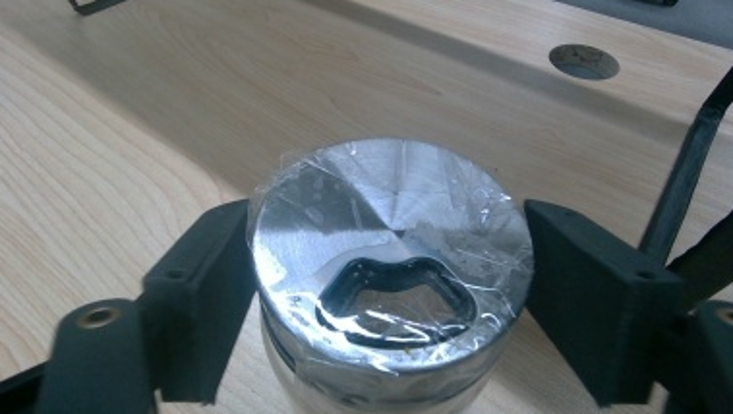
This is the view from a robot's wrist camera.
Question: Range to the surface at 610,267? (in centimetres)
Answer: 7.4

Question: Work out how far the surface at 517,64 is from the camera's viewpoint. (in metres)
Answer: 0.406

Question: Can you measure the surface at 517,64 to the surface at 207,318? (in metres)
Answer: 0.407

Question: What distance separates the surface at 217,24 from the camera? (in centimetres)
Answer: 44.6

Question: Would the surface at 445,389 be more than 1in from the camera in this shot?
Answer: yes

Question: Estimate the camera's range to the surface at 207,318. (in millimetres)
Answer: 71

